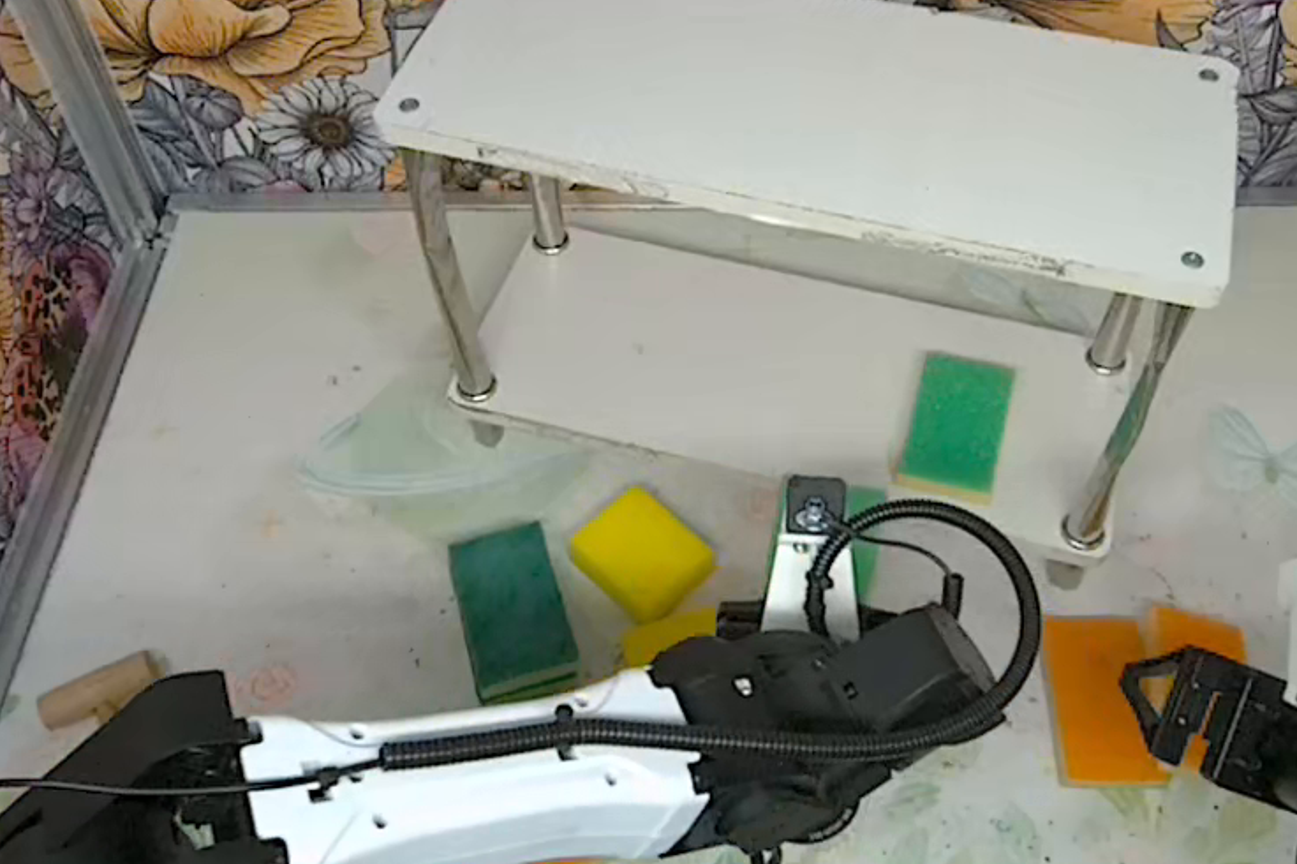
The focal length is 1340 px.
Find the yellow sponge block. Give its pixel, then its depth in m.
(652, 565), 0.992 m
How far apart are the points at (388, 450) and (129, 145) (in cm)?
40.5
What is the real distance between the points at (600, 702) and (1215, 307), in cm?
40.3
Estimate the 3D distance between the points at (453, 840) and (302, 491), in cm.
61.2
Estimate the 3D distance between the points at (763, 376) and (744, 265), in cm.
12.5
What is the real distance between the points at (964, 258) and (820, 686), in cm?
25.7
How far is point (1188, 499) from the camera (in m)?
1.047
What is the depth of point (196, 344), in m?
1.144
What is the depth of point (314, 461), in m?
1.063
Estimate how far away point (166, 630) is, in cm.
96.0
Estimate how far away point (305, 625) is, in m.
0.972
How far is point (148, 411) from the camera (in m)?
1.105
